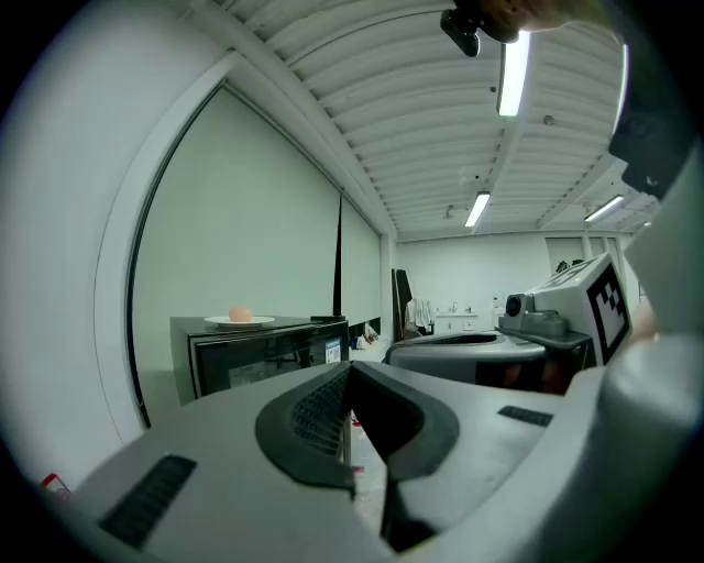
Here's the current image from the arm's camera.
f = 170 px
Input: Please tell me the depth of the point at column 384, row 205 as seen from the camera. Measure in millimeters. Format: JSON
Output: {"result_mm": 3034}
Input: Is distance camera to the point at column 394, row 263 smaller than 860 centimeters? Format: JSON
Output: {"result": true}
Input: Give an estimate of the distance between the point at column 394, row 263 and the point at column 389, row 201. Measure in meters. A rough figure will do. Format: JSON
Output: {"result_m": 1.49}
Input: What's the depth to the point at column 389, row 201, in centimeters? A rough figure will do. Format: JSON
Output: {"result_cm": 292}
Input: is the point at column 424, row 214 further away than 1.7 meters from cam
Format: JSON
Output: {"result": true}
